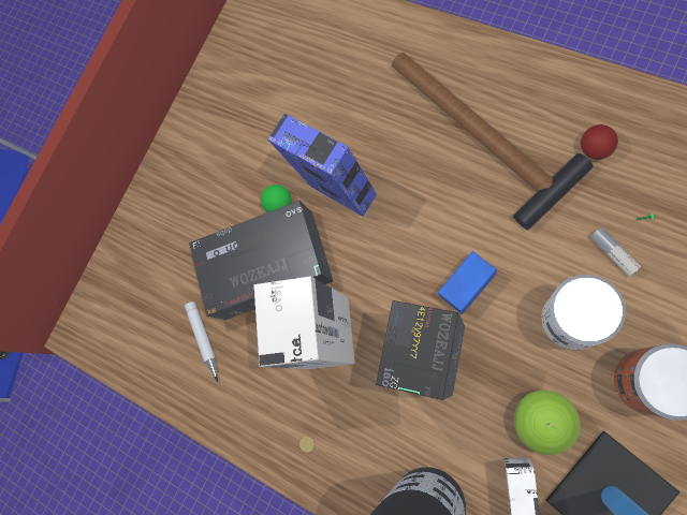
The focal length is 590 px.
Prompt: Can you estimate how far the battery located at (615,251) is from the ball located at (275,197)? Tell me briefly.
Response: I'd say 17.0 inches.

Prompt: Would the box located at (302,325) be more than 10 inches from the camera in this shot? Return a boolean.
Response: true

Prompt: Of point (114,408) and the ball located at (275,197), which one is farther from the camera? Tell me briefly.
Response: I'd go with point (114,408).

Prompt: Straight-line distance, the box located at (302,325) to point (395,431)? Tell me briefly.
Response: Straight line: 8.7 inches.

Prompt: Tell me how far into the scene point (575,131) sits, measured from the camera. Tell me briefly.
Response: 29.9 inches, roughly.

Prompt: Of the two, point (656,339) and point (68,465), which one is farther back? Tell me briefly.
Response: Point (68,465) is more distant.

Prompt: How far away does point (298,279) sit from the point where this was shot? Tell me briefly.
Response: Close to 24.6 inches.

